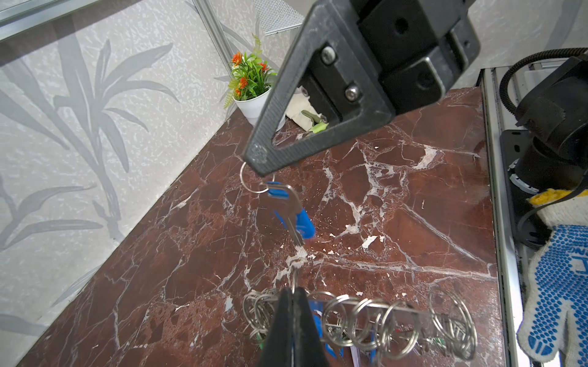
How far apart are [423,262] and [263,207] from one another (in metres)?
0.29

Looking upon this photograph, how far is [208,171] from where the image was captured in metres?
0.58

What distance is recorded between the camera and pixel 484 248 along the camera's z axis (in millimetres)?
272

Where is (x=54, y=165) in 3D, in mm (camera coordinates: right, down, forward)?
(-499, -34, 432)

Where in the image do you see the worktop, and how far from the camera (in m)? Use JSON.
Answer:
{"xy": [413, 190], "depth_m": 0.352}

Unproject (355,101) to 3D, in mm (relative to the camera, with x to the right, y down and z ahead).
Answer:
(33, -40, 109)

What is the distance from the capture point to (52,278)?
44.6cm

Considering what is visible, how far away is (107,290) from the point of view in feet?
1.42

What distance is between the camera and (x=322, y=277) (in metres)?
0.31

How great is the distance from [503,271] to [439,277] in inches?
2.77

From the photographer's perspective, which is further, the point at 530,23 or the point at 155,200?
the point at 155,200

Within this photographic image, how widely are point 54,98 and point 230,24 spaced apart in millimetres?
488

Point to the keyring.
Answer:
(397, 309)

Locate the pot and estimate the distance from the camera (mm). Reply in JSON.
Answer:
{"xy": [254, 105], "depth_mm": 512}

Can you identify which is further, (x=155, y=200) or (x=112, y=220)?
(x=155, y=200)

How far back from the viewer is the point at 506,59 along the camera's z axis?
45.3 centimetres

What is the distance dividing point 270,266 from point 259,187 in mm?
180

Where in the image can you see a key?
[283, 203]

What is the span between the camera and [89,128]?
46.9cm

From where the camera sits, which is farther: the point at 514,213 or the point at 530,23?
the point at 530,23

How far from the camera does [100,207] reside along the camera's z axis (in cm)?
50.3
